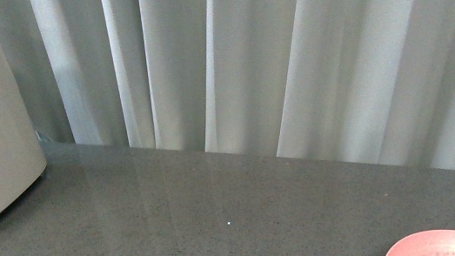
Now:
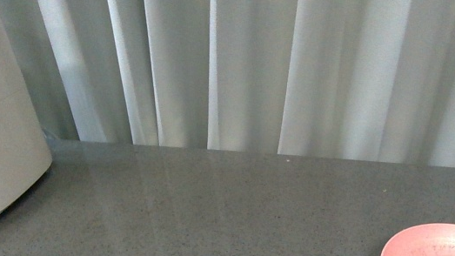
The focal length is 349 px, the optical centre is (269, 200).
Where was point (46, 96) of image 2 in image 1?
[40, 98]
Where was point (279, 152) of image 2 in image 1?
[278, 155]
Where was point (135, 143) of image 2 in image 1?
[131, 146]
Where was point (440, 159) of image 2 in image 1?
[442, 161]
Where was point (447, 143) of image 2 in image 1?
[449, 145]
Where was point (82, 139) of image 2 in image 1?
[77, 142]
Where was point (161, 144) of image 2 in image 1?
[158, 146]
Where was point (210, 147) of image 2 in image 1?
[207, 150]
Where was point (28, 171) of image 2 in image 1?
[21, 176]
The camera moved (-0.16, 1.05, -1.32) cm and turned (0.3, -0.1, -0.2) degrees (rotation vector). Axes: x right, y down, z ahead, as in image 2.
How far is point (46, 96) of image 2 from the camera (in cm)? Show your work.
Match in image 1: (40, 98)
Lens distortion: small
Corrected for the turn = (40, 98) rotated by (-0.3, 0.1, 0.2) degrees = (42, 99)
Disparity in x = 42 - 46 = -4 px, too small to triangulate
Depth ~ 76.7 cm
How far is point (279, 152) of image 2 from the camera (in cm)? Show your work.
Match in image 1: (278, 155)
Lens distortion: small
Corrected for the turn = (278, 155) rotated by (-0.3, 0.1, 0.2) degrees = (279, 157)
Disparity in y = 157 - 152 = 5 px, too small to triangulate
Depth ~ 75.2 cm
